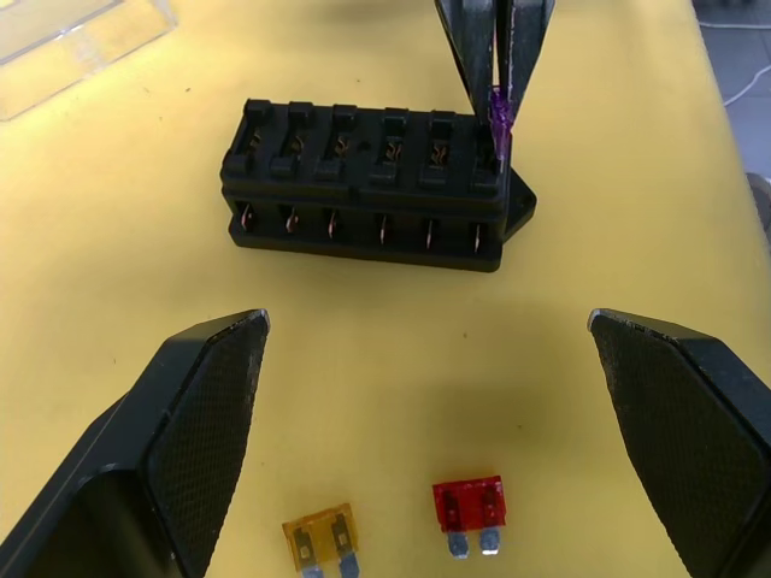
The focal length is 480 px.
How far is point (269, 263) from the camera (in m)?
0.165
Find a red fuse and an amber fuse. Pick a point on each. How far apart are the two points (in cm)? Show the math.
Red fuse: pixel (469, 501), depth ~ 12.3 cm
Amber fuse: pixel (319, 535), depth ~ 12.3 cm
Offset across the image ~ 4.0 cm
Depth offset = 12.3 - 12.3 = 0.0 cm
Distance = sqrt(offset across the image**2 + depth offset**2) = sqrt(4.0**2 + 0.0**2) = 4.0 cm
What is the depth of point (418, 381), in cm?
14.2
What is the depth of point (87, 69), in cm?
20.9
